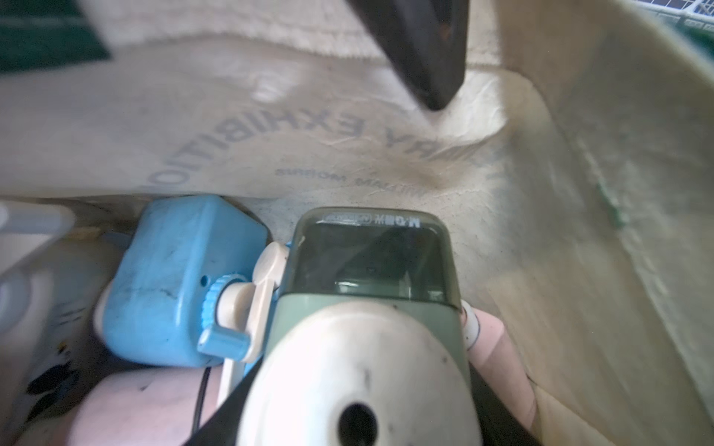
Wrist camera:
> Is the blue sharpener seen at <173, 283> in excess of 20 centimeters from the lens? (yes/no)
no
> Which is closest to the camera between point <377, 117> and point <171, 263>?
point <377, 117>
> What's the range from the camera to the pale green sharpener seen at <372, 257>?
7.8 centimeters
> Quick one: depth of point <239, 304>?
12.8 centimeters
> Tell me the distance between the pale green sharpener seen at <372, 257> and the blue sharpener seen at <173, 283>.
10.3 centimeters
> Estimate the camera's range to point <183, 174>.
9.6 centimeters
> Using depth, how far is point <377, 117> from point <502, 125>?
4.7 centimeters
